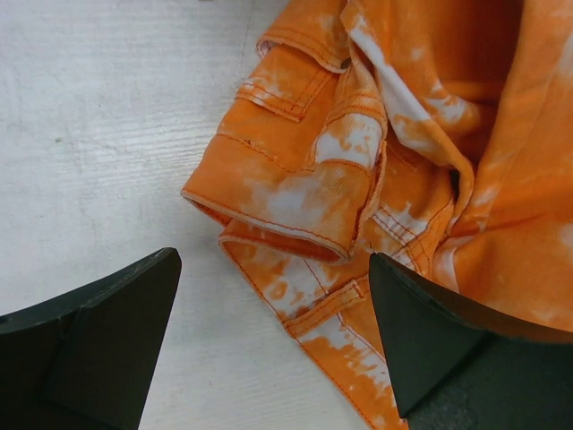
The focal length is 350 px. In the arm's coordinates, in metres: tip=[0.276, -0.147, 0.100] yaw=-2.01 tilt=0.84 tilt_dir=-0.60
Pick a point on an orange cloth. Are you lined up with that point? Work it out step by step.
Orange cloth: pixel (400, 129)
Spot straight below the gripper: (265, 249)
Error right in the picture ≈ 0.063 m
Error up in the picture ≈ 0.059 m
Picture right, in the arm's axes = (cos(yaw), sin(yaw)) = (cos(-2.01), sin(-2.01)) = (-0.425, -0.905)
Picture up, in the arm's axes = (-sin(yaw), cos(yaw)) = (0.905, -0.425)
Move = error right × picture right + error up × picture up = 0.063 × (-0.425, -0.905) + 0.059 × (0.905, -0.425) = (0.027, -0.082) m
Target = tip + move = (0.276, -0.147) + (0.027, -0.082) = (0.303, -0.229) m
Distance to move = √(0.027² + (-0.082)²) = 0.086 m
Lined up (within 0.02 m)? 0.086 ≥ 0.02, so no
